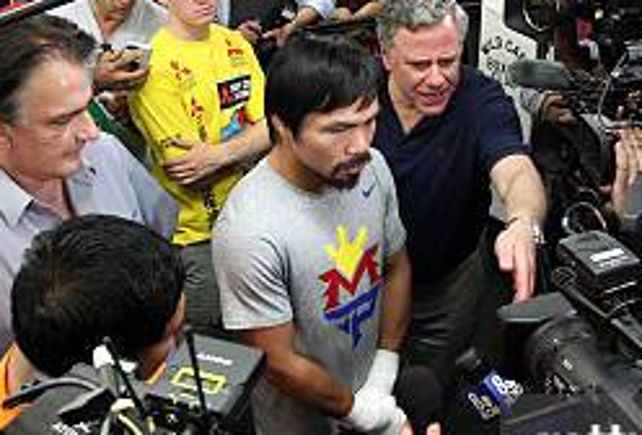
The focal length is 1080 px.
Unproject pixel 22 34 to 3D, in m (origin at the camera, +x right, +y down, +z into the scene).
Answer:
(-0.58, -0.35, 2.15)

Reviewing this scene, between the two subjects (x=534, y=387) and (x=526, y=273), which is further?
(x=526, y=273)

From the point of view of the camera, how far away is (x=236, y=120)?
3.03 meters

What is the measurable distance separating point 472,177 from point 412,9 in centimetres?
41

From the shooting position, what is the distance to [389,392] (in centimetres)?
229

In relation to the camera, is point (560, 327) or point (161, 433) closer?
point (161, 433)

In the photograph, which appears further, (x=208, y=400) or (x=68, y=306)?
(x=68, y=306)

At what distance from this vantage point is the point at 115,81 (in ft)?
9.40

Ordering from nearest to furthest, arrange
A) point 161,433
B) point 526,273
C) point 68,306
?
point 161,433 < point 68,306 < point 526,273

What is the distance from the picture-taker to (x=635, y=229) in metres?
1.96

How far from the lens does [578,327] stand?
1669 millimetres

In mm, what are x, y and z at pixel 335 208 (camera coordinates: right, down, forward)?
(29, -16, 2143)

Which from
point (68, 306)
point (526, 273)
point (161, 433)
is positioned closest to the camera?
point (161, 433)

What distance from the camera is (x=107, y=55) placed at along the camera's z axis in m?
2.91

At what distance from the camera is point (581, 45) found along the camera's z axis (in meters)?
3.16

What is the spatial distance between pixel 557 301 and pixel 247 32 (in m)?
2.58

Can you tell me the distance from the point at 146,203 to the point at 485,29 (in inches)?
76.4

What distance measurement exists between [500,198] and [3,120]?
106cm

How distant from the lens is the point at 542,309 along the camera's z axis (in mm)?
1705

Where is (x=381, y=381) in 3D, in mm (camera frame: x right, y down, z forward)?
(131, 352, 2289)

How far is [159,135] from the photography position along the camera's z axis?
294 centimetres

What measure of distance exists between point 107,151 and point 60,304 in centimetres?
99

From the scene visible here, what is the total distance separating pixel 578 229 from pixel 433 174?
472 mm
